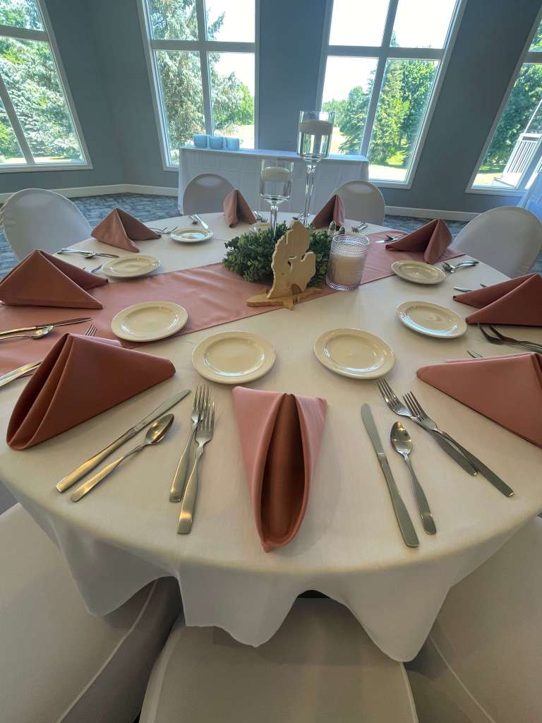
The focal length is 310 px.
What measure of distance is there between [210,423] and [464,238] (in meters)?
1.62

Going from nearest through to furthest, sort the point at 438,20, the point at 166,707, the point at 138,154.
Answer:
1. the point at 166,707
2. the point at 438,20
3. the point at 138,154

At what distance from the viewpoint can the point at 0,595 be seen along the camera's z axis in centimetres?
53

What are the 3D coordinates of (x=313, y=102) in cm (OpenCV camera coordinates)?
(51, -309, 372)

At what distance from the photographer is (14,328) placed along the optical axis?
2.31 ft

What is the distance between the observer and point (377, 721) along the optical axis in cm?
46

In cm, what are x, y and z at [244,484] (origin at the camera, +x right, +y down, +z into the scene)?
(-4, 17, 44)

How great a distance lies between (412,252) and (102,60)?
201 inches

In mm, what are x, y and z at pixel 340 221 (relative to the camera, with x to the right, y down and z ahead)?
(309, -623, 1387)

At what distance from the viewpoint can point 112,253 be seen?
1.09m

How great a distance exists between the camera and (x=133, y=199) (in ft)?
14.8

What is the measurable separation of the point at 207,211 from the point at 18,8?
4.08 m

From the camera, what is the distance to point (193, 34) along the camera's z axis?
378 cm

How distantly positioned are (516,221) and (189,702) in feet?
6.34

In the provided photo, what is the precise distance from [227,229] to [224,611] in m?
1.32

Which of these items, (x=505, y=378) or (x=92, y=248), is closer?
(x=505, y=378)

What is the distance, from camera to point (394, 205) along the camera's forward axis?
14.1ft

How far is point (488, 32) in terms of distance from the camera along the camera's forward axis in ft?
10.5

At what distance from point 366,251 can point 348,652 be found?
0.90 metres

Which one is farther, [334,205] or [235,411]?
[334,205]

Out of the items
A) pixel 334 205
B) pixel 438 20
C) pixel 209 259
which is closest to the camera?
pixel 209 259

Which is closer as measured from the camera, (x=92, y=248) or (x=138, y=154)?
(x=92, y=248)

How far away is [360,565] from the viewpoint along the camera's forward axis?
364 mm
